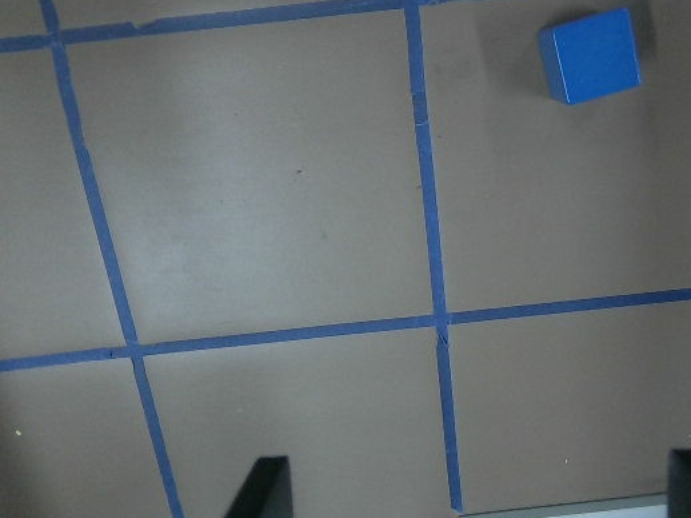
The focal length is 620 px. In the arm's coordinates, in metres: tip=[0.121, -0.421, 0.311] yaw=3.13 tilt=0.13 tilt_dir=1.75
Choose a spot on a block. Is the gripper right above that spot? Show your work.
Block: at (588, 52)
Going straight down, the gripper lands at: (435, 221)
Offset right in the image ≈ 0.098 m
Offset up in the image ≈ 0.117 m
Image right, in the arm's axes = (cos(yaw), sin(yaw)) = (cos(3.13), sin(3.13)) = (-1.000, 0.012)
Image up, in the arm's axes = (-sin(yaw), cos(yaw)) = (-0.012, -1.000)
Move = offset right × image right + offset up × image up = 0.098 × (-1.000, 0.012) + 0.117 × (-0.012, -1.000) = (-0.099, -0.116) m
Target = tip + move = (0.121, -0.421) + (-0.099, -0.116) = (0.022, -0.537) m
Distance to move = √((-0.099)² + (-0.116)²) = 0.153 m
Lined up (within 0.02 m)? 0.153 ≥ 0.02, so no
